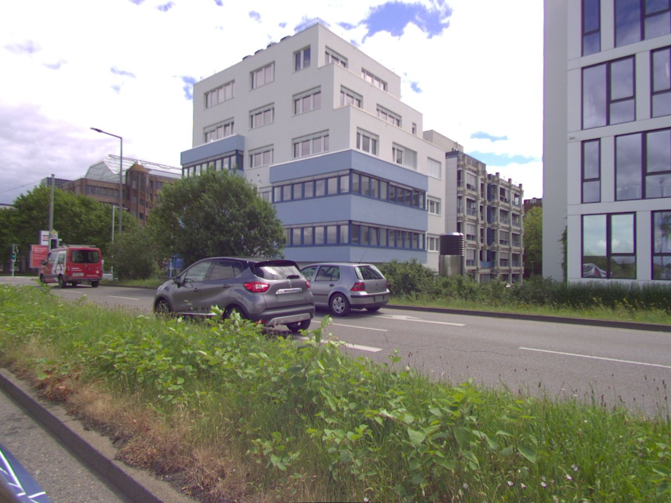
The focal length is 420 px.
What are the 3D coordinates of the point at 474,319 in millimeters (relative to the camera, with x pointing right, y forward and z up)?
(3469, 10408, -1650)

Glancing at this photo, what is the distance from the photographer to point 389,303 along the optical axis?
1027 cm

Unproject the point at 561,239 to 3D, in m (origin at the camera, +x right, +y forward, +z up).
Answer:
(14.06, 26.03, 0.72)

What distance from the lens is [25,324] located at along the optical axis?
6.09 meters

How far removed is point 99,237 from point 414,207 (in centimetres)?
5251

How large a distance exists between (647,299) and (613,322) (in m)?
10.8

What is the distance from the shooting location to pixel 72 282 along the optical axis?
76.0 feet

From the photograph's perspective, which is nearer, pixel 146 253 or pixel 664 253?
pixel 664 253

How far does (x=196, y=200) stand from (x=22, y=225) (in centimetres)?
6066

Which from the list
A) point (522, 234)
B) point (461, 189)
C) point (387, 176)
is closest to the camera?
point (387, 176)

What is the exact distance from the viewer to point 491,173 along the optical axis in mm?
67555

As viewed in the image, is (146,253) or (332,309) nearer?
(332,309)

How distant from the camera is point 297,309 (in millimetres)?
6835

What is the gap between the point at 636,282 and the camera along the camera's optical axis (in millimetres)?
18520

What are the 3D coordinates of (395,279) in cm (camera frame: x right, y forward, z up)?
(152, 1055, -68)

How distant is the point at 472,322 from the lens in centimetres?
972

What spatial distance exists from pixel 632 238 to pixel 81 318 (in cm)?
2144

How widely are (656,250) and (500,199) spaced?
180 feet

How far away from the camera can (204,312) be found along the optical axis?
26.7ft

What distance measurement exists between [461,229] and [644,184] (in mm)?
39257

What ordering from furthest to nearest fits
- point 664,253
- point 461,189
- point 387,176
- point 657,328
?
1. point 461,189
2. point 387,176
3. point 664,253
4. point 657,328

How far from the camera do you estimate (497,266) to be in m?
67.4

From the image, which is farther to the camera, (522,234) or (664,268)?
(522,234)
